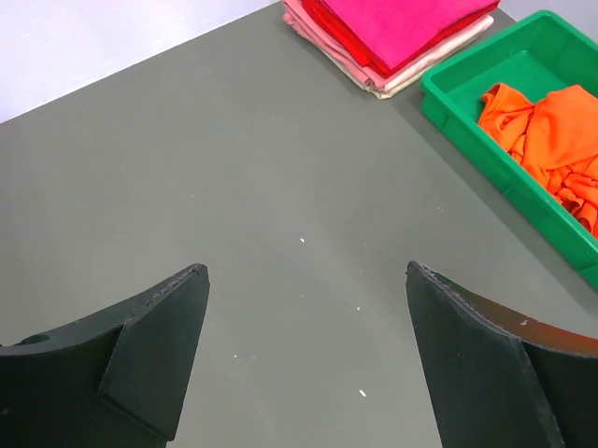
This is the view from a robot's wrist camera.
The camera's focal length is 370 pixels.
the spot at pixel (x=71, y=47)–the orange shirt located at (x=551, y=131) distance: 66 centimetres
the spot at pixel (x=425, y=406) → the spot at pixel (x=328, y=285) length: 16 centimetres
the orange shirt located at (x=551, y=131) depth estimate: 47 centimetres
